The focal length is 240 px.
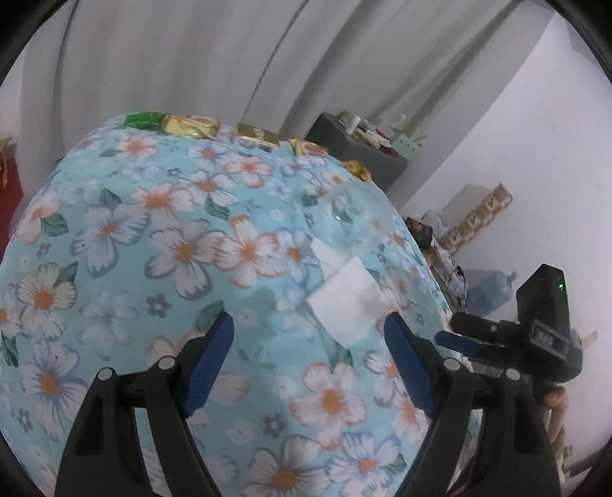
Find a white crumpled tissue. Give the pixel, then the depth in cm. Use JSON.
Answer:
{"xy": [346, 302], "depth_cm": 23.0}

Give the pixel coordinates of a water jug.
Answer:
[490, 291]

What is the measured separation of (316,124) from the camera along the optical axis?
45.01 inches

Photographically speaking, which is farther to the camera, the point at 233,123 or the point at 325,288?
the point at 233,123

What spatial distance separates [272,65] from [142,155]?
833 millimetres

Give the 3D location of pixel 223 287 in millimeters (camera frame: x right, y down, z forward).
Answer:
(-67, 25, 178)

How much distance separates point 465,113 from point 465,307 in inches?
53.66

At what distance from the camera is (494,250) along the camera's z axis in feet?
4.56

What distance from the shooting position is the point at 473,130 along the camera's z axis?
41.35 inches

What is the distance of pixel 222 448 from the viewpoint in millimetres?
104

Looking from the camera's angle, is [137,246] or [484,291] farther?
[484,291]

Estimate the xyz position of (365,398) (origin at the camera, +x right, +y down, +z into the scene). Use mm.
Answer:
(48, 122, 170)

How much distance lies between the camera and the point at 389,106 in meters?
1.21

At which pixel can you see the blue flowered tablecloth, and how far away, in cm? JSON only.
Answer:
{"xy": [153, 249], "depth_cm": 16.3}

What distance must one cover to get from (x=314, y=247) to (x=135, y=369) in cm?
20.6

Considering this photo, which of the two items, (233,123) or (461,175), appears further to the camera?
(461,175)

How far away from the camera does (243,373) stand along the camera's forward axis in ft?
0.47

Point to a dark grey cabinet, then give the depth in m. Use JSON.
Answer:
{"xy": [356, 149], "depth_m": 1.064}

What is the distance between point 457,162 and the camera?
128.9 centimetres

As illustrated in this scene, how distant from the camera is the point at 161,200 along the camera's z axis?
194mm

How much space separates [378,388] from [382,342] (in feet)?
0.17
